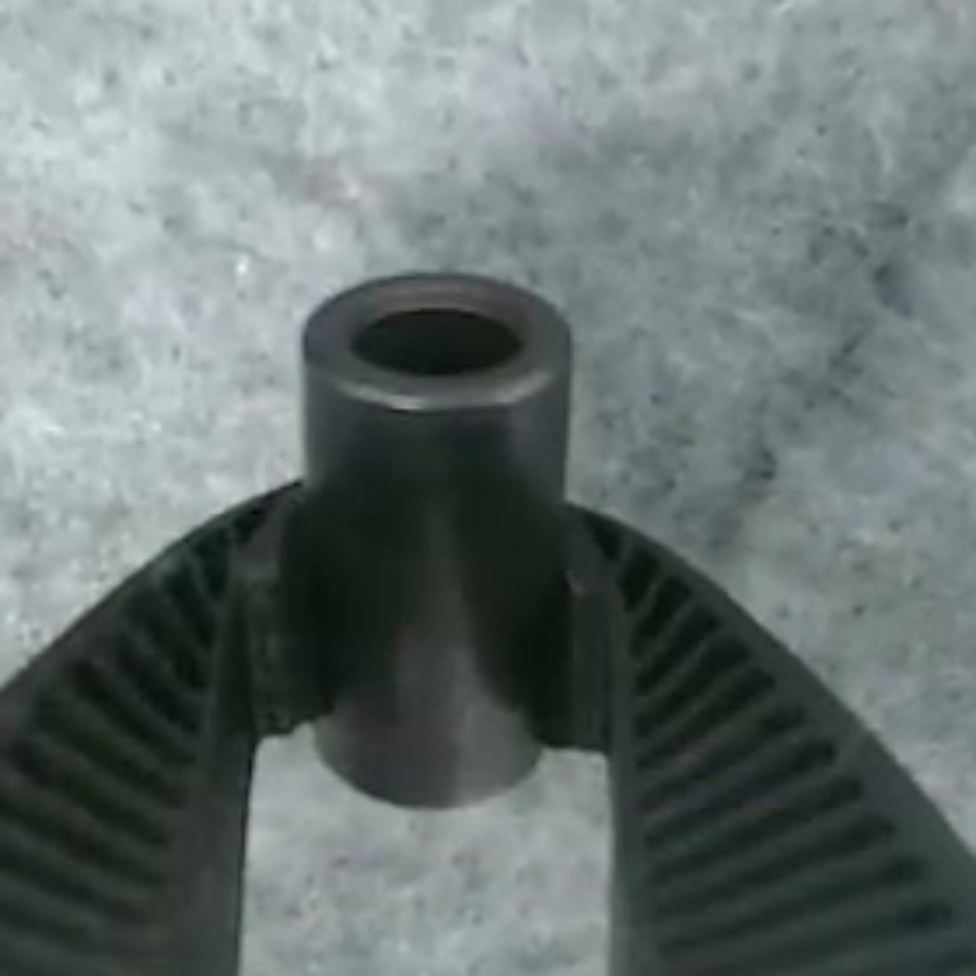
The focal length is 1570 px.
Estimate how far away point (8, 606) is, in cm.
13.7
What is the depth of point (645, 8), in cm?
13.5
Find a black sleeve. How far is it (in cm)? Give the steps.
Position in the image: (439, 659)
Opposite edges: (418, 274), (438, 805)
Apparent span = sqrt((438 - 418)**2 + (805 - 274)**2) = 531 px
True span ~ 4.1 cm
Depth = focal length * true span / apparent span = 1570 * 4.1 / 531 = 12.1 cm
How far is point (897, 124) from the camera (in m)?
0.137
